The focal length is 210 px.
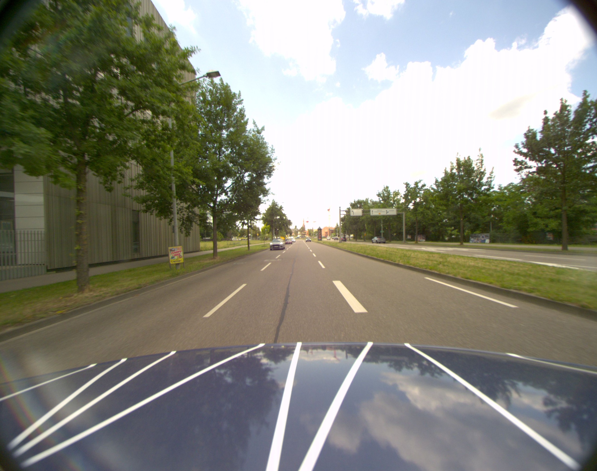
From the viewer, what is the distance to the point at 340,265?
1064 cm

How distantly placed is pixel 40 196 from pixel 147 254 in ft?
26.1

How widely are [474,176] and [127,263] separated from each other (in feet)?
112

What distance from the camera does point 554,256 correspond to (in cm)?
1277

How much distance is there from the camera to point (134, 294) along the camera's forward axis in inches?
251

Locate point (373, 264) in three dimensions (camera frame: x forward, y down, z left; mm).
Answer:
(10561, 1341, -3696)

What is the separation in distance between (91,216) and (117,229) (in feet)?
6.43

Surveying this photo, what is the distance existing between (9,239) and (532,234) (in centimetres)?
4825

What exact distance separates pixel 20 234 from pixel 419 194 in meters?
41.3

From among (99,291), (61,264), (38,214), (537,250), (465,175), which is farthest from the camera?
(465,175)

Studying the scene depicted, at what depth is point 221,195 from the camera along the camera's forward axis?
17.6 meters

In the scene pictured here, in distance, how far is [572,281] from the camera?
5473 millimetres

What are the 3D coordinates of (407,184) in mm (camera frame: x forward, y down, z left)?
(34546, -8770, -17769)

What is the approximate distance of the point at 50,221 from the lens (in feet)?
36.2

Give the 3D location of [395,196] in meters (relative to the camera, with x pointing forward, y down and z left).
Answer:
(44.03, -8.65, -20.18)

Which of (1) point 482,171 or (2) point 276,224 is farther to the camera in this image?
(2) point 276,224

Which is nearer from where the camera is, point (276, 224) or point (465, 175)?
point (465, 175)

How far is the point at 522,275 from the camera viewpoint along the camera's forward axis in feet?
20.1

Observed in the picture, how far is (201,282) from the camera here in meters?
8.40

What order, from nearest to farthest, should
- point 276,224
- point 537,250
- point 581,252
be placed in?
point 581,252, point 537,250, point 276,224

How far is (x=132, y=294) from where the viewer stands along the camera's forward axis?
635 centimetres

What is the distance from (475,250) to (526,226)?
20049 mm
